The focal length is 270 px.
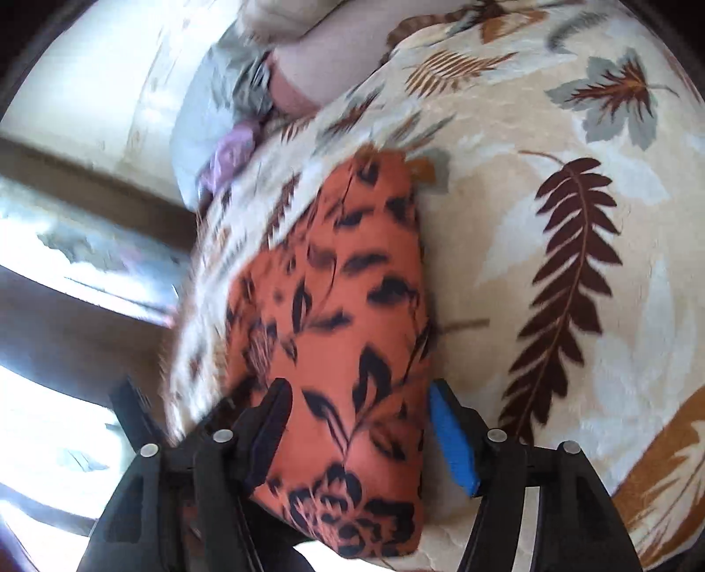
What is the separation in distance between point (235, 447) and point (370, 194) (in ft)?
0.555

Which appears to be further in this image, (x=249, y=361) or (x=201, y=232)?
(x=201, y=232)

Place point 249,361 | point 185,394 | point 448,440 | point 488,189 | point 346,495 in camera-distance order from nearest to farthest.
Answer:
point 448,440 < point 346,495 < point 488,189 < point 249,361 < point 185,394

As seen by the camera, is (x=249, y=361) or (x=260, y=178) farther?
(x=260, y=178)

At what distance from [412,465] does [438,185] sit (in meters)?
0.198

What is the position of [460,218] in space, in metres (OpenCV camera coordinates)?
(0.072, -0.064, 0.172)

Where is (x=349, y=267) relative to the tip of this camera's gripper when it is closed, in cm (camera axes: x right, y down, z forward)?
(-0.5, -6.2, 3.4)

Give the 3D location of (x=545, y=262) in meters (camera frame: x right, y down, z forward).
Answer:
(0.106, -0.027, 0.125)

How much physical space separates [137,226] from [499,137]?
1.370m

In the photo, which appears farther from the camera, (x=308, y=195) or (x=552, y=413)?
(x=308, y=195)

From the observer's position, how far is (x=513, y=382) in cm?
12.1

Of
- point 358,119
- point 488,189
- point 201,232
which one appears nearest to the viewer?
point 488,189

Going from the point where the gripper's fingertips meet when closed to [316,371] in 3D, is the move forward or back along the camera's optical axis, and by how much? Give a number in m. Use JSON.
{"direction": "forward", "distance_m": 0.027}

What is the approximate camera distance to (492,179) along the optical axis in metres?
0.162

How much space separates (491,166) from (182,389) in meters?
0.640

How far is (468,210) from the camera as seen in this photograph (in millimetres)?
170

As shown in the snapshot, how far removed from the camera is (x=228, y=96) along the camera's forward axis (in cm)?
49.5

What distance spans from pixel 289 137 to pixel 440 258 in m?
0.550

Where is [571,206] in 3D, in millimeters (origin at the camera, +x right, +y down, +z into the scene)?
(131, -63, 118)

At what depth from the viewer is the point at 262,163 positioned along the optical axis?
1.860 feet

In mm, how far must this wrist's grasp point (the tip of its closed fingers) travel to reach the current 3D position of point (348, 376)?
11

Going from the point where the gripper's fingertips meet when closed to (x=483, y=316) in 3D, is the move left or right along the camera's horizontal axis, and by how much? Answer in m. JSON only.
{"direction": "right", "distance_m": 0.071}

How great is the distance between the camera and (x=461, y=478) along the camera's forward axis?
0.231 ft

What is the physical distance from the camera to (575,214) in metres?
0.116

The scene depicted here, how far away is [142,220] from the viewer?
92.1cm

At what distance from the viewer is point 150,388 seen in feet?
2.762

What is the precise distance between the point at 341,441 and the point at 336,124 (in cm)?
45.5
